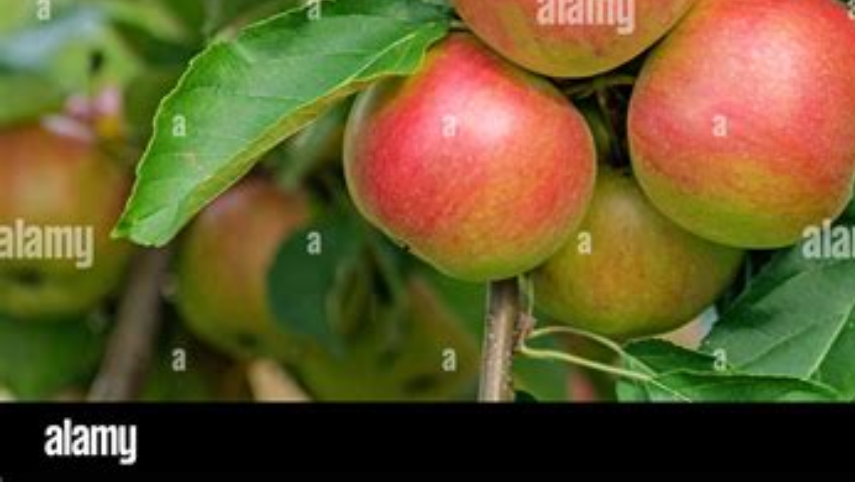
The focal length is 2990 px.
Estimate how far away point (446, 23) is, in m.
0.812
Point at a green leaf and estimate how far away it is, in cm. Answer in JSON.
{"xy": [268, 97], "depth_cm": 77.8}
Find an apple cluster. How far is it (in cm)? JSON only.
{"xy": [572, 48], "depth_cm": 78.4}
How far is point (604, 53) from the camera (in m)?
0.789
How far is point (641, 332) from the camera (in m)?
0.851
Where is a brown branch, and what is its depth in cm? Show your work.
Position in the image: (134, 329)
Edge pixels: (112, 399), (156, 250)
Size in pixels = √((156 - 112)² + (399 - 250)²) = 155 px
Real size ≈ 6.0 cm
Distance from the camera = focal length · real size / size in pixels = 2990 · 6.0 / 155 = 115.7 cm
